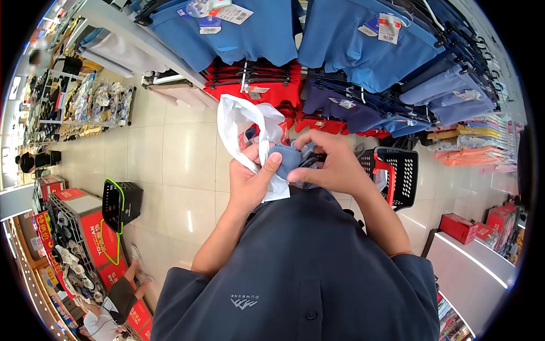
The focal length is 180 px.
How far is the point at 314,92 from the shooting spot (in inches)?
22.51

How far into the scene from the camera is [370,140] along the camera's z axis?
128.1 cm

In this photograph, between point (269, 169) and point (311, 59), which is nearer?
point (269, 169)

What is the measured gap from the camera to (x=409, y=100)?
40.9 cm

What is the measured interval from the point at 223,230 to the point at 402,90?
2.199ft

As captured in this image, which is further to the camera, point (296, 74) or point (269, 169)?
point (296, 74)

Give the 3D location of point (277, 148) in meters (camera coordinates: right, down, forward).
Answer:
(0.019, -0.031, 0.264)

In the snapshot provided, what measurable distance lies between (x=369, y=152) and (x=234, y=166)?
870 mm

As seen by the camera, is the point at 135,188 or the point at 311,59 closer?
the point at 311,59

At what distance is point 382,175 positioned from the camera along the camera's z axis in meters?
0.98

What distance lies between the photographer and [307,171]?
0.25 meters

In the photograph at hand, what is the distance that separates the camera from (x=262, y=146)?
273 millimetres

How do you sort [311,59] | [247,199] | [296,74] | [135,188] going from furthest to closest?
[135,188] → [296,74] → [311,59] → [247,199]

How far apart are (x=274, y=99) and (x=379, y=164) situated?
1.854 ft

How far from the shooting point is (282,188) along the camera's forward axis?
0.34 metres

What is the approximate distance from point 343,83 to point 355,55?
0.18m

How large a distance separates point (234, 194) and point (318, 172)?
135mm

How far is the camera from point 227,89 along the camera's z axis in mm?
610

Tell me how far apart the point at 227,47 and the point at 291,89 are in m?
0.28

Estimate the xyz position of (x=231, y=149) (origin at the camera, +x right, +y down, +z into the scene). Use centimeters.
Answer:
(-5.3, -3.0, 27.3)

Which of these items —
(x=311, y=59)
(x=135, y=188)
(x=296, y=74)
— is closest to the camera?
(x=311, y=59)

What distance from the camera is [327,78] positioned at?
507mm

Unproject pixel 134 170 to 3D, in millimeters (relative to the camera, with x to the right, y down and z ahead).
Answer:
(-1441, 11, 1544)
